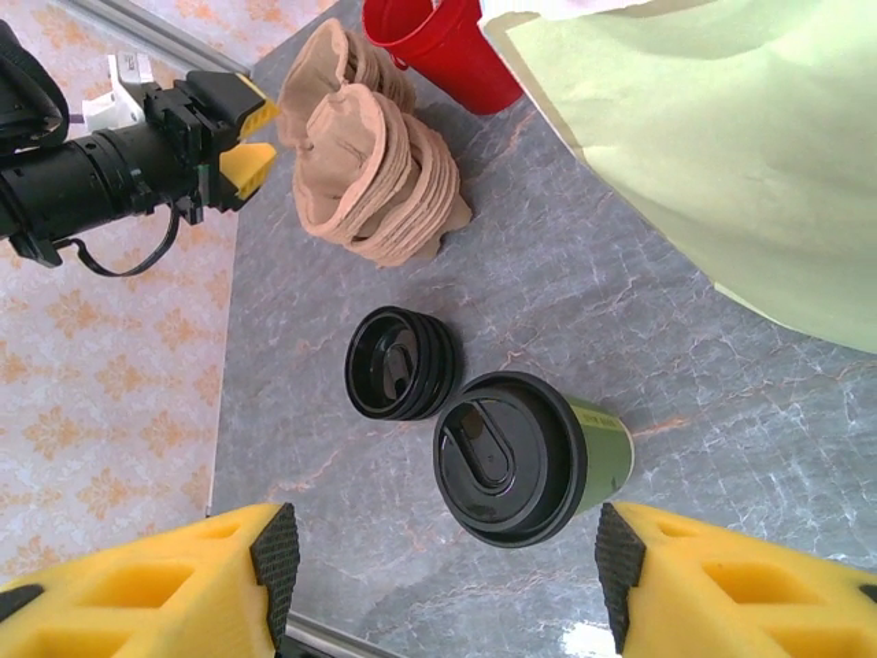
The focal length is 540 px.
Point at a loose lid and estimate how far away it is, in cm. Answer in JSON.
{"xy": [400, 363], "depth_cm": 42.9}
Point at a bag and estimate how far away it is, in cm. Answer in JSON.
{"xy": [699, 137], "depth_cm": 11.9}
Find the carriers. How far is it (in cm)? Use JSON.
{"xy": [370, 165], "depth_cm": 35.9}
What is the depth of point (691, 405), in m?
0.324
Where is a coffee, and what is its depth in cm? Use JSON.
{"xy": [514, 459], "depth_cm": 26.1}
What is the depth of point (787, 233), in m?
0.134
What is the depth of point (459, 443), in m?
0.283
